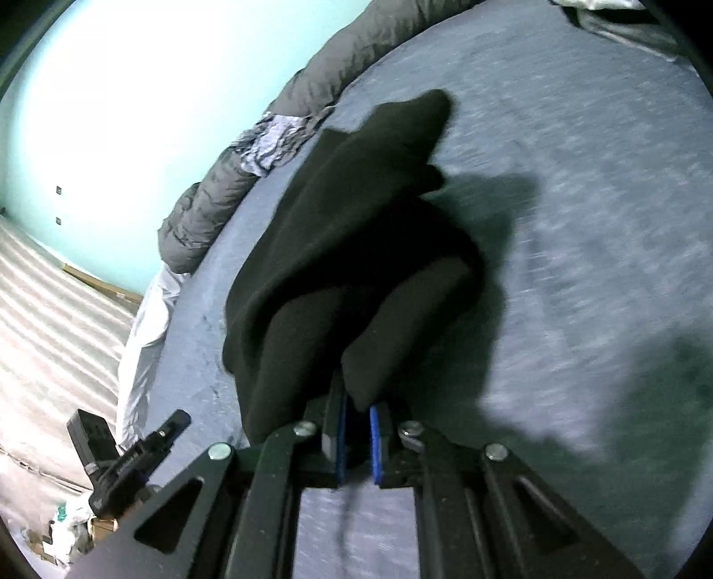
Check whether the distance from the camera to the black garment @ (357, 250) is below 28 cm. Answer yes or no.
yes
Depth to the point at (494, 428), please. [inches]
4.3
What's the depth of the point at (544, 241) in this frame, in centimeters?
12.7
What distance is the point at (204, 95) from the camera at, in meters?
0.774
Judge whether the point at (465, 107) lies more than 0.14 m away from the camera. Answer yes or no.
yes
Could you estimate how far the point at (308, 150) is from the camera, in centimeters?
58.5
